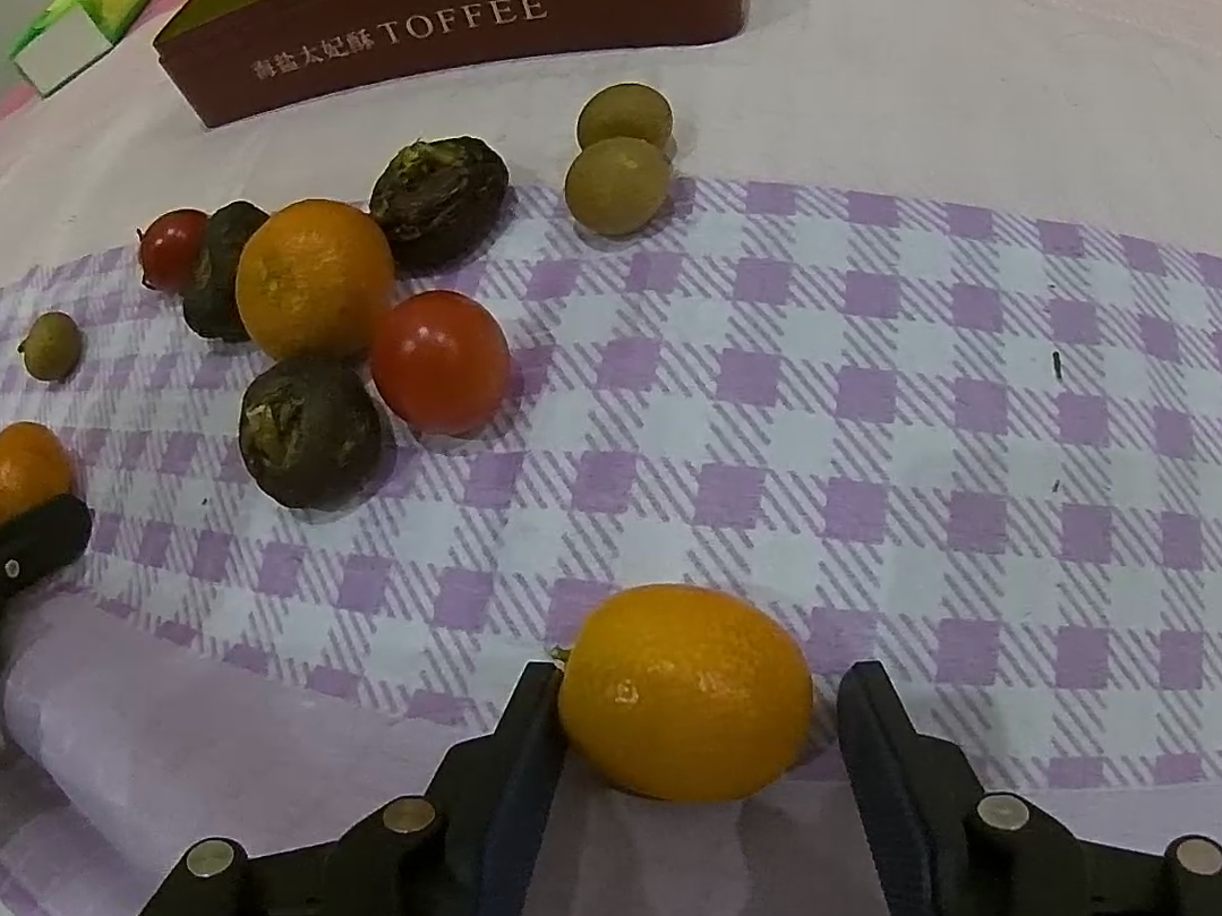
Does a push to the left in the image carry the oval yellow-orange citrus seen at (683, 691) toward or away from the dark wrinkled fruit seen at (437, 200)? toward
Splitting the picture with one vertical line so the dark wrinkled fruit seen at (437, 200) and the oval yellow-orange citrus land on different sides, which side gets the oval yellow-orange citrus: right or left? right
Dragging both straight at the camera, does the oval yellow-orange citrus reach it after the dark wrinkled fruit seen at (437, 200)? no
